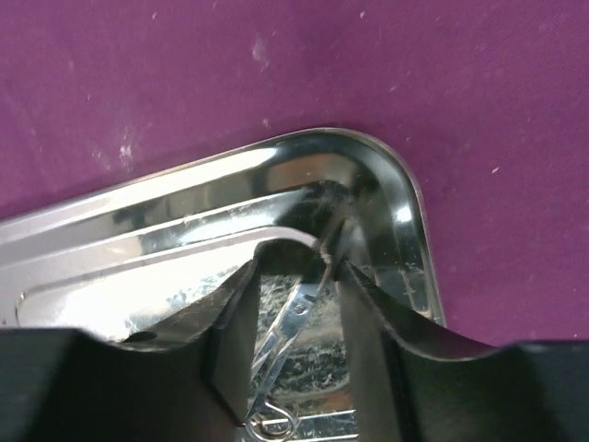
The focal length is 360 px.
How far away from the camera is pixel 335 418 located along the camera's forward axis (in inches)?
6.93

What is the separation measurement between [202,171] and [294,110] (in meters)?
0.042

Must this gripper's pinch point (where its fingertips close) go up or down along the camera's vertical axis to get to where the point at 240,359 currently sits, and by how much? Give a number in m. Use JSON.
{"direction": "down", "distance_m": 0.019}

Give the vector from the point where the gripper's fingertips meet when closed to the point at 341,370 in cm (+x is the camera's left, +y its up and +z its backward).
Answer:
(-2.0, -4.8, -1.5)

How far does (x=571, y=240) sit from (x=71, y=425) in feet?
0.509

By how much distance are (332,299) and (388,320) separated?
2.58 inches

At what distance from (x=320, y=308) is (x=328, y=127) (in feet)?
0.239

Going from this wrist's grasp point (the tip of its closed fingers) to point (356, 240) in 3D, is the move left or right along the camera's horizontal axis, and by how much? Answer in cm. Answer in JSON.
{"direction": "right", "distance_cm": 2.2}

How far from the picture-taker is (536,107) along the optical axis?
115 millimetres

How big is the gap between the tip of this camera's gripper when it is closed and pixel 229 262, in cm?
2.9

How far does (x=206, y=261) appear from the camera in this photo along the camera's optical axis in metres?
0.152

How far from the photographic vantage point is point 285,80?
0.122 m

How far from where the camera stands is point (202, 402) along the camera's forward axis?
0.067 metres

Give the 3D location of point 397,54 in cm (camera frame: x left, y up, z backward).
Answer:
(-3.0, 5.5, -11.5)

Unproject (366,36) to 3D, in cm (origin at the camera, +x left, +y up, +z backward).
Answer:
(-2.1, 6.0, -11.4)

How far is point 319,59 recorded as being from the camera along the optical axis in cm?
11.8

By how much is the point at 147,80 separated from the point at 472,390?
13.5 centimetres

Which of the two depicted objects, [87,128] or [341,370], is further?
[341,370]

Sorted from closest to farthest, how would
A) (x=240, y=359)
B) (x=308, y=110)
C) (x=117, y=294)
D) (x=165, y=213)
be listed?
(x=240, y=359) → (x=308, y=110) → (x=165, y=213) → (x=117, y=294)

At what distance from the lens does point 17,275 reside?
0.173 meters

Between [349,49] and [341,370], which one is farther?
[341,370]

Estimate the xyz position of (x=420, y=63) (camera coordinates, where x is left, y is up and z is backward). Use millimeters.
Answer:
(-38, 52, -115)

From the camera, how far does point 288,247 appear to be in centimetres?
14.2

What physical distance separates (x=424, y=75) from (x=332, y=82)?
30 millimetres

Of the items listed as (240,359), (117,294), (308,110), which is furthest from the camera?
(117,294)

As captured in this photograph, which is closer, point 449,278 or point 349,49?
point 349,49

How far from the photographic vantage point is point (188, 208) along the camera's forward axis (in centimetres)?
14.5
